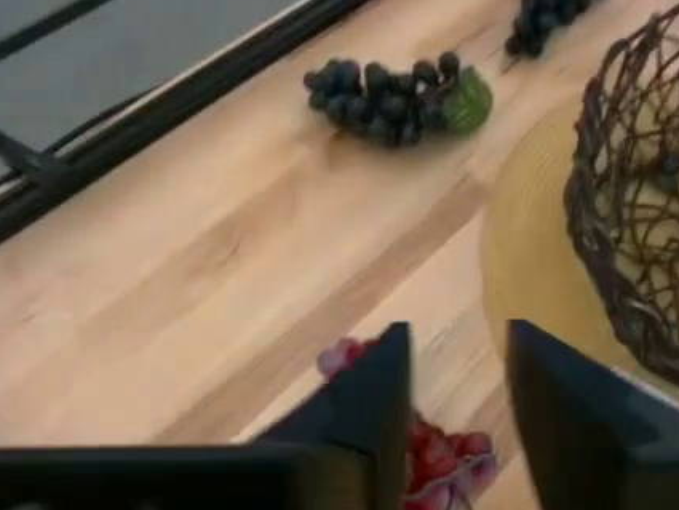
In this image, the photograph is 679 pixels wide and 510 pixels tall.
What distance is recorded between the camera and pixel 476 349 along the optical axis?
343 millimetres

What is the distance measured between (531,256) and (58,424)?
33.5cm

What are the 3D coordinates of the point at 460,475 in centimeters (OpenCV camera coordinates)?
(7.3, 13.3, 30.4)

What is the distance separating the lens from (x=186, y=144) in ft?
1.432

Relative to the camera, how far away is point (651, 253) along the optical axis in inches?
13.83

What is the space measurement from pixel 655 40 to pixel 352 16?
0.272m

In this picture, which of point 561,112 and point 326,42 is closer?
point 561,112

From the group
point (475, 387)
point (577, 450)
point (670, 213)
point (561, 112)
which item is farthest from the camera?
point (561, 112)

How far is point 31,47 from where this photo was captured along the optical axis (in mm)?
1736

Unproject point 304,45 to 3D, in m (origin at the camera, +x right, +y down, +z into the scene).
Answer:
(-0.030, -0.188, 0.473)

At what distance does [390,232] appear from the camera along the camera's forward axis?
387mm

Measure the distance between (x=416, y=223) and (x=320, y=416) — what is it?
0.330 meters

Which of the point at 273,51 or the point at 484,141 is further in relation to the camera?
the point at 273,51

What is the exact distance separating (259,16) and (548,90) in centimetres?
148.5

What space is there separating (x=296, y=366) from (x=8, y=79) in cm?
174.5

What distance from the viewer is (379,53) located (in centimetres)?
46.3

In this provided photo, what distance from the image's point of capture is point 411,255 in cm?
37.7

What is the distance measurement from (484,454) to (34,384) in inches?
11.59

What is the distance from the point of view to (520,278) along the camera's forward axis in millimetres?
360

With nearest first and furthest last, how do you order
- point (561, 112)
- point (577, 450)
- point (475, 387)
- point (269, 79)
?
1. point (577, 450)
2. point (475, 387)
3. point (561, 112)
4. point (269, 79)

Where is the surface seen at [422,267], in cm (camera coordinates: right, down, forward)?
(6.1, 0.9, 37.2)

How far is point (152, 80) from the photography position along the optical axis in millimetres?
1630
